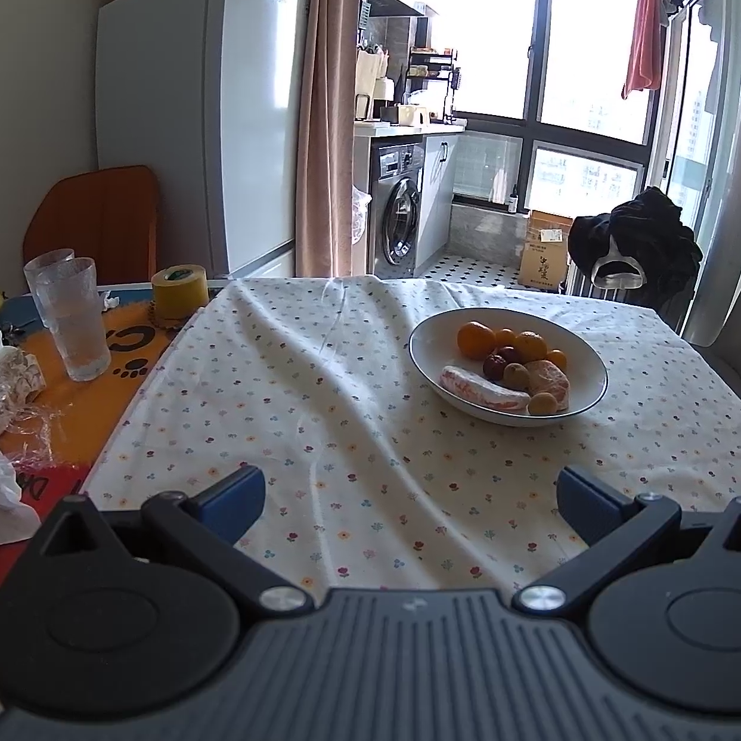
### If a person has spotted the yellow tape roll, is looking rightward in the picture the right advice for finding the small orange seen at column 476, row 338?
yes

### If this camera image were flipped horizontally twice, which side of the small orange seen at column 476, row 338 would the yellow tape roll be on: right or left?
left

